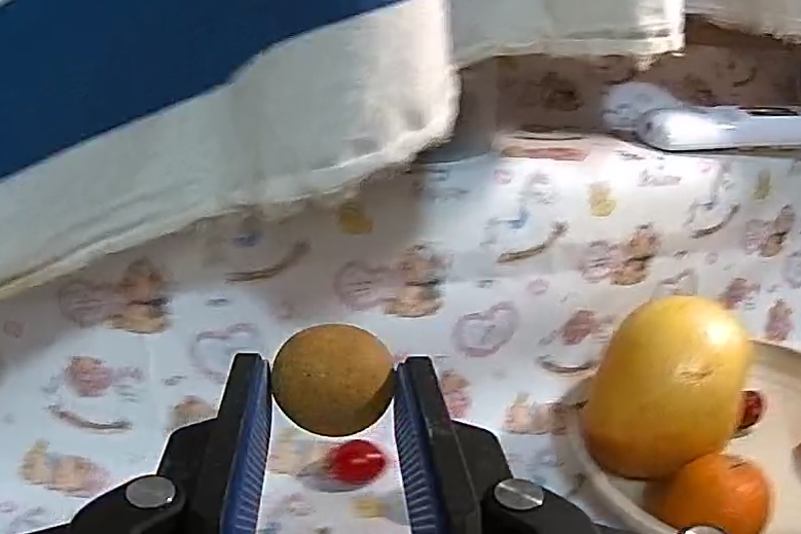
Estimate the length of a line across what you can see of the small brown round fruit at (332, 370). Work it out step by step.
Actual size: about 2.3 cm
Opposite edges: (332, 324), (332, 436)
Size in the image = 436 - 324 = 112 px
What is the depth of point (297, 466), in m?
0.309
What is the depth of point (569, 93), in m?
0.411
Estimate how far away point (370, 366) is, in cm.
11.9
